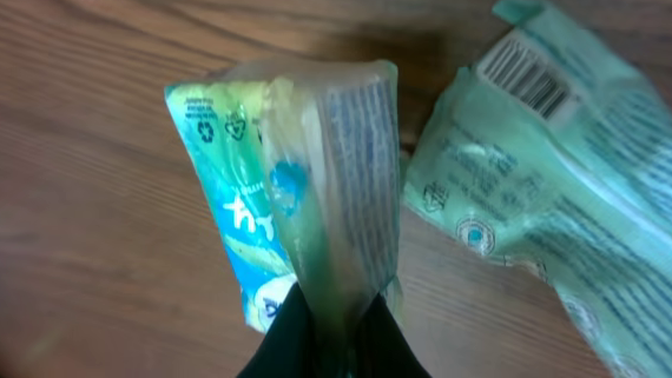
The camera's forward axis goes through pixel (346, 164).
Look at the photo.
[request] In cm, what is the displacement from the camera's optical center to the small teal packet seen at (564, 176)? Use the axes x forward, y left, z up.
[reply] (10.7, -6.1, -0.3)
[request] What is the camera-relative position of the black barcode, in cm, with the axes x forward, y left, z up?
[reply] (10.8, -4.8, 2.6)
